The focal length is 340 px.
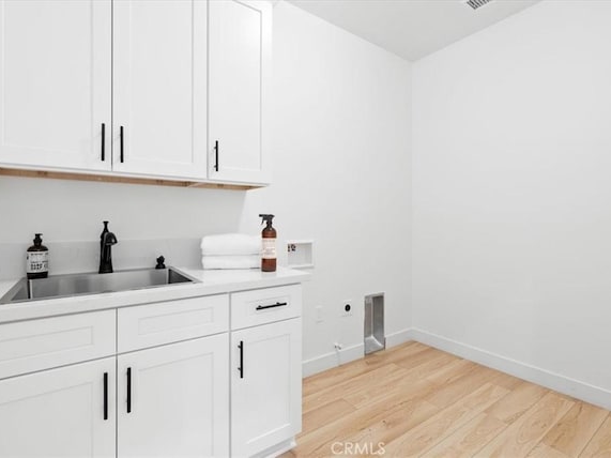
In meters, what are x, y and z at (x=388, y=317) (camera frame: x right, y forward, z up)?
(0.74, 3.02, -0.78)

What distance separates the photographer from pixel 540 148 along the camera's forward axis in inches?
93.2

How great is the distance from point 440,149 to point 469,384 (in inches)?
74.2

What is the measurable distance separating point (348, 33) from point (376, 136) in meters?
0.83

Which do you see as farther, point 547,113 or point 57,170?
point 547,113

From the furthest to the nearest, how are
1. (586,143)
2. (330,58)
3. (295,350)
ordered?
(330,58)
(586,143)
(295,350)

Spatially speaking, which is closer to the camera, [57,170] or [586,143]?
[57,170]

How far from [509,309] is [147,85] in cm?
276

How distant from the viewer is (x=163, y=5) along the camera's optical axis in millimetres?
1542

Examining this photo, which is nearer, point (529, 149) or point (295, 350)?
point (295, 350)

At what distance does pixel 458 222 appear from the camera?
2.86 m

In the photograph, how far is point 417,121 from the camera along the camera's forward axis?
3.17 metres

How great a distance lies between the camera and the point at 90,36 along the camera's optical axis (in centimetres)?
138

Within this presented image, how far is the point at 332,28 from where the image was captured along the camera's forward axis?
8.51ft

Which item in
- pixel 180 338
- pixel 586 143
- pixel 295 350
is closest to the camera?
pixel 180 338

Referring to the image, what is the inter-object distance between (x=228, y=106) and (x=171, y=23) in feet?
1.42

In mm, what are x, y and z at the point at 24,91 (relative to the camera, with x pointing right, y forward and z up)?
(-1073, 1275, 524)

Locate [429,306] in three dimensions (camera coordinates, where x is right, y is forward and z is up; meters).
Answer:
(1.12, 3.09, -0.70)

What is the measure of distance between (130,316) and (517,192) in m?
2.59

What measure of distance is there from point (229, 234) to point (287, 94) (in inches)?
43.6

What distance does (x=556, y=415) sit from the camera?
2.01 m

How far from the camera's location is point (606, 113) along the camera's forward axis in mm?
2084

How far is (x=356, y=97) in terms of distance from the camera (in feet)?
9.09
